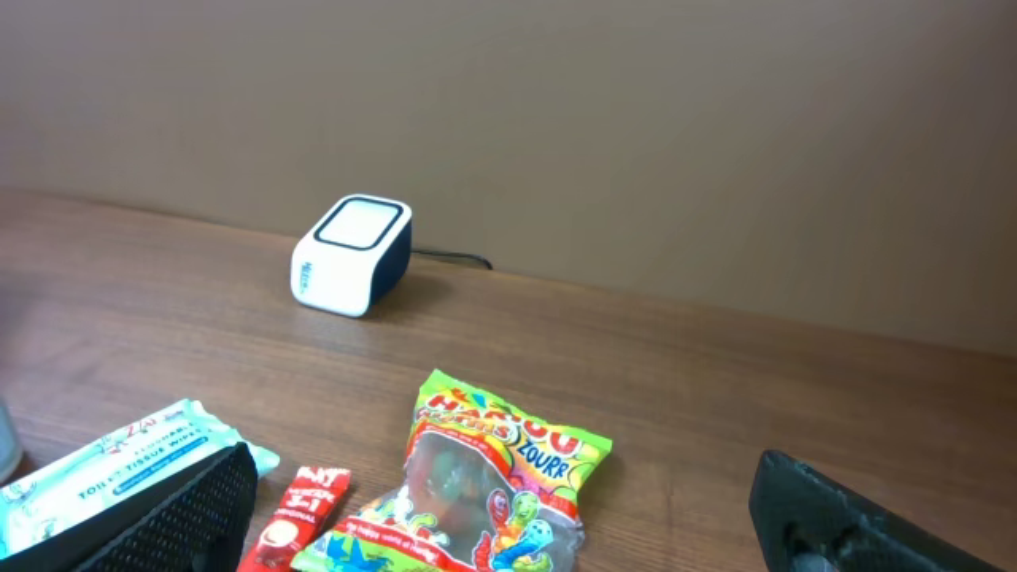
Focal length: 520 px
Prompt: If the camera image were flipped horizontally, on which side of the white barcode scanner would the teal wipes pack appear, left or right?
Response: right

Prompt: If I put my fingers on the left side of the red stick sachet at (294, 517), from the camera's view, are they between the red stick sachet at (294, 517) and the teal wipes pack?
Response: yes

Prompt: Considering only the white barcode scanner and the red stick sachet at (294, 517), is the red stick sachet at (294, 517) in the background or the foreground?
Response: the foreground

Prompt: Turning the photo upside down by flipping it top to bottom, on which side would the white barcode scanner appear, right or left?
Response: left

